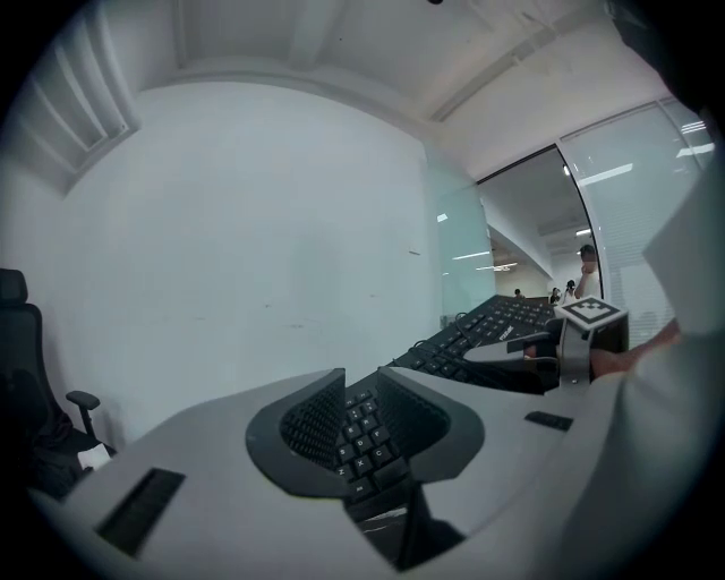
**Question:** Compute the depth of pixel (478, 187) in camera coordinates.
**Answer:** Estimated at 145.6 cm.

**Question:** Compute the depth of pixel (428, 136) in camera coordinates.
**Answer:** Estimated at 121.4 cm.

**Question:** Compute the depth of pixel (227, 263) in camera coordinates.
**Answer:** Estimated at 57.8 cm.

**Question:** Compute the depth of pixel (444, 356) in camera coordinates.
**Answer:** Estimated at 19.7 cm.

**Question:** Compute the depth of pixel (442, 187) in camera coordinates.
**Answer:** Estimated at 117.6 cm.

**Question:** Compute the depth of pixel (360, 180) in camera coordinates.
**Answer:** Estimated at 88.5 cm.

